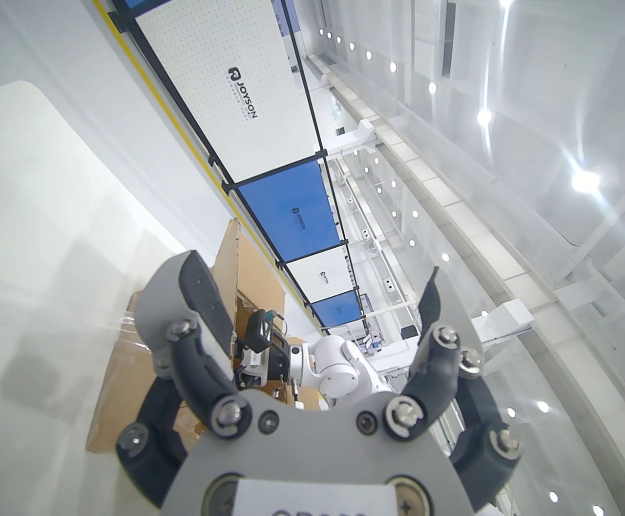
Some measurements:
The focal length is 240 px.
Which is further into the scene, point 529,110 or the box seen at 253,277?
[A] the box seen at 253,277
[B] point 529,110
[B] point 529,110
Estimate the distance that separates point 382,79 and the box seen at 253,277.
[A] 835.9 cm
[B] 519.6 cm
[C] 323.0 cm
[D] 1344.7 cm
[A] 835.9 cm
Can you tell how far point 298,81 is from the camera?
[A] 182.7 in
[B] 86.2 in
[B] 86.2 in
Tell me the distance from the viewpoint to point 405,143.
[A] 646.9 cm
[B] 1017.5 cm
[A] 646.9 cm
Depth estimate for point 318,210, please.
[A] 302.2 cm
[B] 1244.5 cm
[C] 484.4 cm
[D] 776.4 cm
[A] 302.2 cm
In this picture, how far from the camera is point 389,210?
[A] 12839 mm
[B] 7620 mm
[B] 7620 mm
